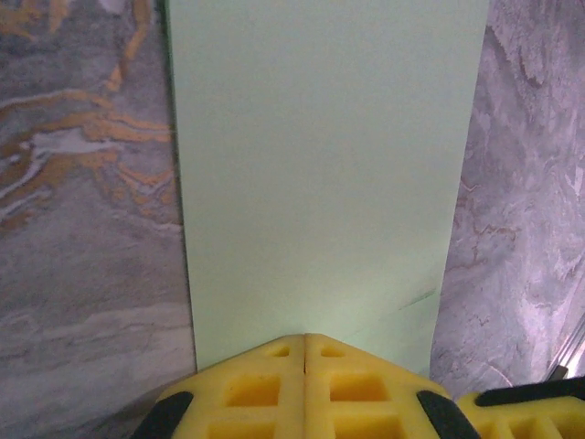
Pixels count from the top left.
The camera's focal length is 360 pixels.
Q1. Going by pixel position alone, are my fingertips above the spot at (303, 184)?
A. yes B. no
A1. B

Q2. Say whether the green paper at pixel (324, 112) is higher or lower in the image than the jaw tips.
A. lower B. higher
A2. B

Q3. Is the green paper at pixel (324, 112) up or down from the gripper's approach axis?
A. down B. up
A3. B

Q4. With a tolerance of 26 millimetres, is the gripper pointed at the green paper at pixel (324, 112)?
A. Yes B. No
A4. B

